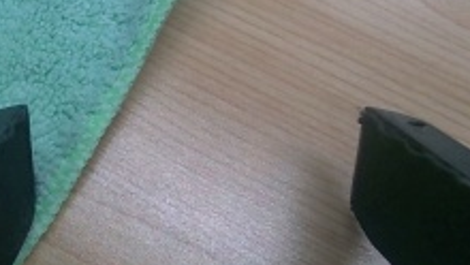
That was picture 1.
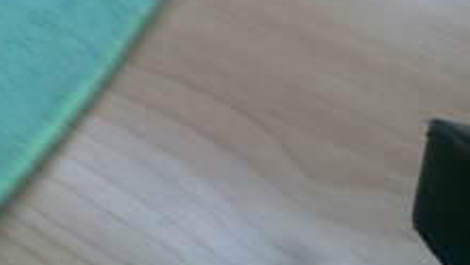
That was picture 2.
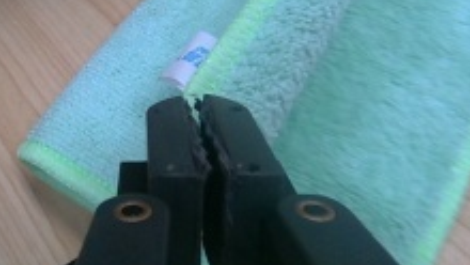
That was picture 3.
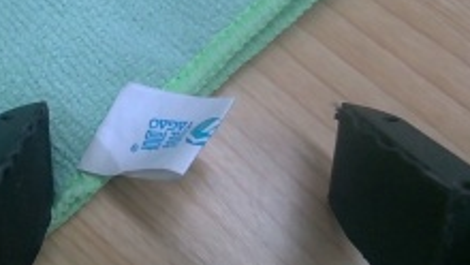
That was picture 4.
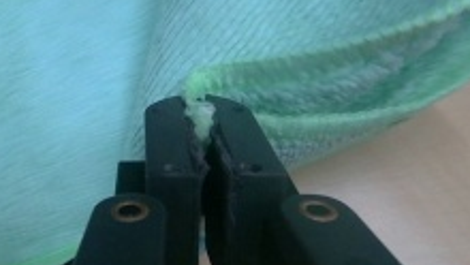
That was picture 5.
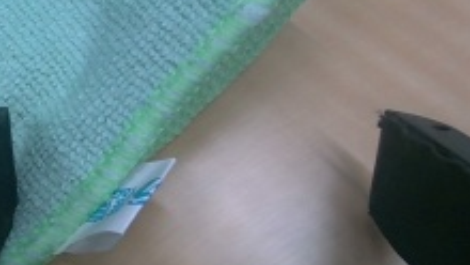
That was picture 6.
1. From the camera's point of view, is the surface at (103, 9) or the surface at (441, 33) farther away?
My answer is the surface at (441, 33).
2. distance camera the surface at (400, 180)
It's about 8.8 cm away.
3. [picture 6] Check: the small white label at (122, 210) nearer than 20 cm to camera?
Yes.
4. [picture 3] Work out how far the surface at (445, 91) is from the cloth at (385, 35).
That's roughly 3.1 cm.
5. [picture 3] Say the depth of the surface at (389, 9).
The depth is 20.3 cm.
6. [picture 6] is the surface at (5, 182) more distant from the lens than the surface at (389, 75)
No.
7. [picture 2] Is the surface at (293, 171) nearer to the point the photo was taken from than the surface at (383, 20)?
Yes.
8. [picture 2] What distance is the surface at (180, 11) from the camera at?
I'd estimate 17.3 cm.
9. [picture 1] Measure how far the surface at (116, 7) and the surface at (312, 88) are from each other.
They're about 5.5 cm apart.
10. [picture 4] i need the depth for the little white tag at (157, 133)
Approximately 8.9 cm.
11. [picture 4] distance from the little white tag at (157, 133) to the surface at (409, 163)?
Straight line: 4.3 cm.
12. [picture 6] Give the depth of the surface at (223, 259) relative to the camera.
The depth is 10.2 cm.
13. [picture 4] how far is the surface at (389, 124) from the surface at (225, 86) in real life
I get 4.6 cm.
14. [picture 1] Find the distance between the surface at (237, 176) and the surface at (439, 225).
My estimate is 4.7 cm.
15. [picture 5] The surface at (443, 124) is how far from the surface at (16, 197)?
About 12.1 cm, straight-line.
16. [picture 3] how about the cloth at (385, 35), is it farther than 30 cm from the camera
No.
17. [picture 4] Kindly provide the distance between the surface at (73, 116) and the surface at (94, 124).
0.5 cm or so.
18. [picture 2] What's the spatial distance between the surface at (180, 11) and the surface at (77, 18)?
Straight line: 3.9 cm.
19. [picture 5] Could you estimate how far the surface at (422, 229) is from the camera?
About 13.6 cm.
